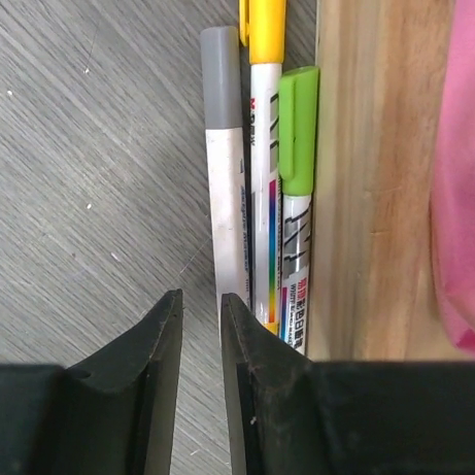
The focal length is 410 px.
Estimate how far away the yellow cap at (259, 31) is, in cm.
12.8
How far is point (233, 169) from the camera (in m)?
0.136
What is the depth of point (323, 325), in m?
0.142
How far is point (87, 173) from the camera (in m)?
0.146
